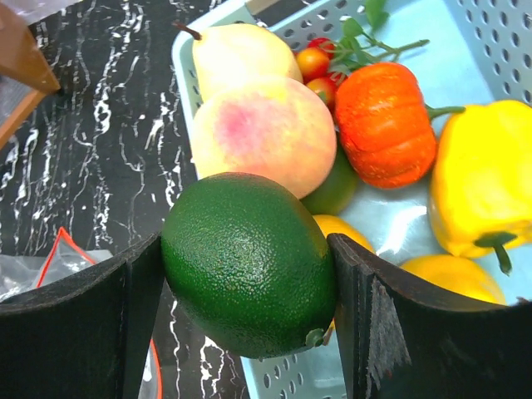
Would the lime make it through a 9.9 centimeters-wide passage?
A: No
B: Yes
B
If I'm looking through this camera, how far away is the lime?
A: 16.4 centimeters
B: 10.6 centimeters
B
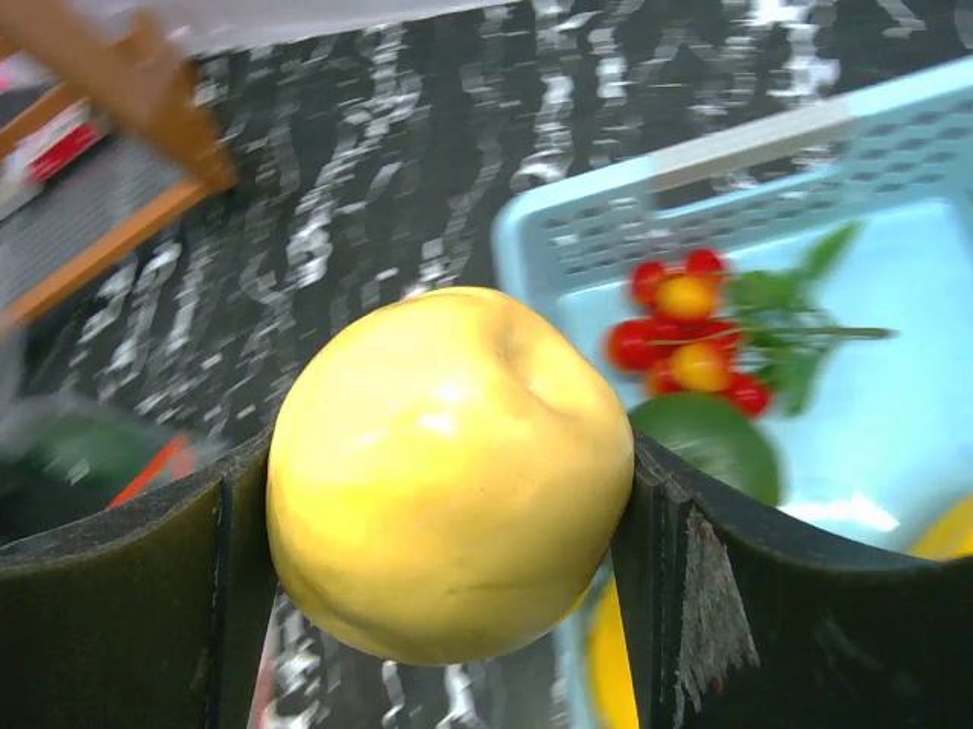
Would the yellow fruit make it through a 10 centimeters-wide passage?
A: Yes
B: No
A
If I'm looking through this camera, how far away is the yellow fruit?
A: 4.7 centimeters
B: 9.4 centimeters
B
